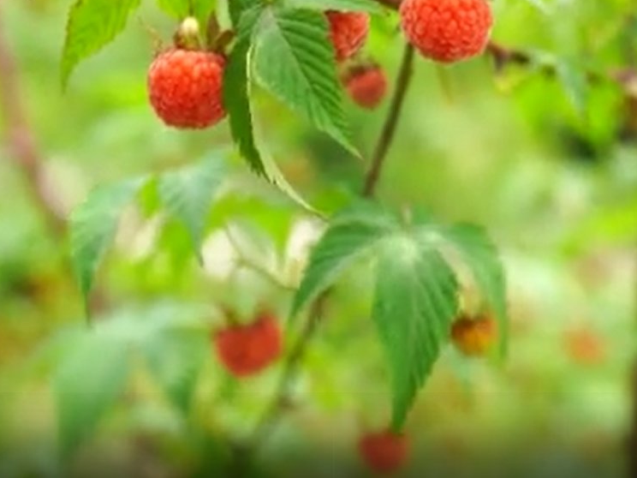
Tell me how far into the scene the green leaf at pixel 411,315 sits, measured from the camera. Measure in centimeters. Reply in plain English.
25.5 cm from the camera.

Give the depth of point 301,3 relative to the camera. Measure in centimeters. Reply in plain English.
Depth: 24.2 cm.

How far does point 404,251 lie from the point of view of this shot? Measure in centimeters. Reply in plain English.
I'd say 26.6 cm.

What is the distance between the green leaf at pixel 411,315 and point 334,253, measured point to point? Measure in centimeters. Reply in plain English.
My estimate is 1.8 cm.

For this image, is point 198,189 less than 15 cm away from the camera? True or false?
false

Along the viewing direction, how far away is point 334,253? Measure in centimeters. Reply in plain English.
I'd say 26.6 cm.

